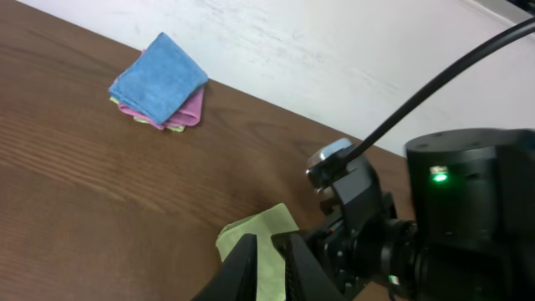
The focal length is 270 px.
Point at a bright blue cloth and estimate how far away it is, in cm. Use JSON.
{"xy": [156, 84], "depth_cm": 47.0}
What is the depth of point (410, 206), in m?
0.639
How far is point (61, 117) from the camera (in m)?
0.452
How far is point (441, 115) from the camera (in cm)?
65.1
